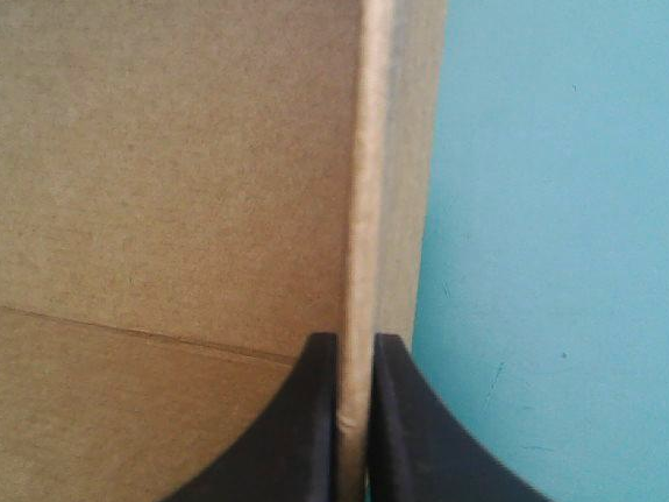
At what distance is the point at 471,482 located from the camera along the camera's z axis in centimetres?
7.1

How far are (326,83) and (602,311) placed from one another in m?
0.239

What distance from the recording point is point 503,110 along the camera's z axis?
1.209 feet

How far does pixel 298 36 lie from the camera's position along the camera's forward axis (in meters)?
0.185

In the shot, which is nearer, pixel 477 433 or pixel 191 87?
pixel 191 87

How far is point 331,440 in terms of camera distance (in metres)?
0.092

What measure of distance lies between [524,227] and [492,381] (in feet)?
0.312

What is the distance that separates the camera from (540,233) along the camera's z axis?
0.352m

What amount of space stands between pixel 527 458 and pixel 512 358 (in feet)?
0.181

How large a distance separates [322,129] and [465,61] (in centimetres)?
22.7

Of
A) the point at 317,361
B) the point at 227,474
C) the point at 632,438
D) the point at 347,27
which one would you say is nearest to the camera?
the point at 227,474

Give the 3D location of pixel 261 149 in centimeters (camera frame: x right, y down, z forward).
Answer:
(-2.5, -3.5, 19.7)

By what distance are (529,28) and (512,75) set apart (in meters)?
0.035

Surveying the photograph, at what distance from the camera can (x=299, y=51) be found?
0.610 ft

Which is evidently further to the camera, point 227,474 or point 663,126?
point 663,126

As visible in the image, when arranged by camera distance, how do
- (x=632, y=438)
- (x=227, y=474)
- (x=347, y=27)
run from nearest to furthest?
(x=227, y=474) < (x=347, y=27) < (x=632, y=438)

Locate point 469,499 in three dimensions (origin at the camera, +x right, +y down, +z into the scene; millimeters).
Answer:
(15, 28, 67)

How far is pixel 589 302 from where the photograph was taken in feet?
1.117

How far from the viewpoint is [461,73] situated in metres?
0.377

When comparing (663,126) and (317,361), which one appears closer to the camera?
(317,361)

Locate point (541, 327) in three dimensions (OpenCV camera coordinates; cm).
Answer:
(12.3, 4.5, 34.2)

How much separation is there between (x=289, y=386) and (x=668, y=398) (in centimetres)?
30.6

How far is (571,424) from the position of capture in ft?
1.084
